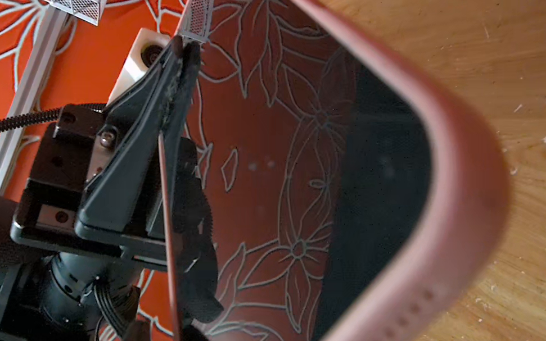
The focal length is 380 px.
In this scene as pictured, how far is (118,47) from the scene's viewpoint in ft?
2.04

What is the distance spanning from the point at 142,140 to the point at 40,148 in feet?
0.22

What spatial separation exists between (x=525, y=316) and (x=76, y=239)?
0.897 feet

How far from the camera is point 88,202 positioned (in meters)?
0.15

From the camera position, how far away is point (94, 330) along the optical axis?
24.2 cm

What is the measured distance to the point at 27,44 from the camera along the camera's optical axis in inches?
21.99

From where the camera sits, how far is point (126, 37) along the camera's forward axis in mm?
627

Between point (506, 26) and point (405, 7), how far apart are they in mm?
146

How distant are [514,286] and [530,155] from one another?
8.4cm

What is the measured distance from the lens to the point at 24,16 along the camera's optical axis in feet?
1.81

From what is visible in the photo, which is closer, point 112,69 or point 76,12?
point 76,12

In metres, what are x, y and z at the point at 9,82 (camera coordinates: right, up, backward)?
(-0.441, 0.135, -0.555)

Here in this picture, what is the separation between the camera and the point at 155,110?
14.2cm

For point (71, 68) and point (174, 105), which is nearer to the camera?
point (174, 105)

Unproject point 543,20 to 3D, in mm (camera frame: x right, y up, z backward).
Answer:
(201, 110, -320)

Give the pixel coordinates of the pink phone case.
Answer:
[465,203]

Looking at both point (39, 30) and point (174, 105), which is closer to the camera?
point (174, 105)

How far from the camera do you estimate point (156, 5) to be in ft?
2.11
